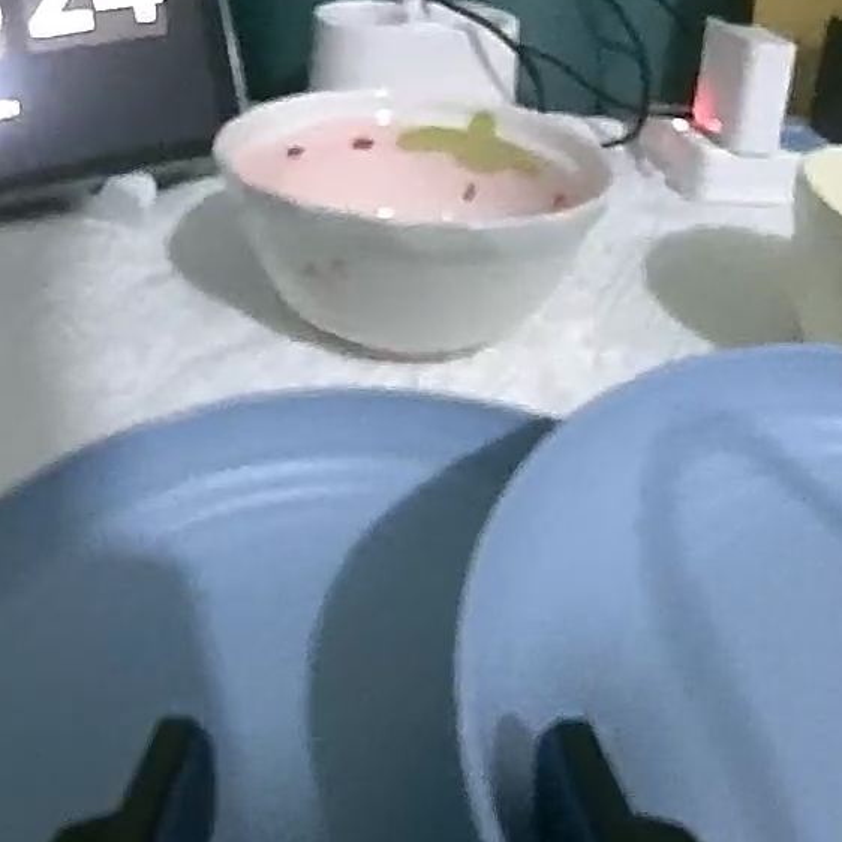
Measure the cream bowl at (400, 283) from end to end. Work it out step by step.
Physical span ≈ 9.1 cm
Opposite edges: (245, 207), (578, 246)
Span in pixels = sqrt((578 - 245)^2 + (246 - 207)^2) = 335 px
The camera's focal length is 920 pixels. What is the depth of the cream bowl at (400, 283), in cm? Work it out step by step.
Depth = focal length * physical span / span in pixels = 920 * 9.1 / 335 = 25.0 cm
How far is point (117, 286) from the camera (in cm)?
30.1
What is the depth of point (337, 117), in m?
0.30
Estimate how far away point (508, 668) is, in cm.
13.9
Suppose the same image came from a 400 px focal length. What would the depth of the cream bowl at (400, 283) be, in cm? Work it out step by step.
Depth = focal length * physical span / span in pixels = 400 * 9.1 / 335 = 10.9 cm
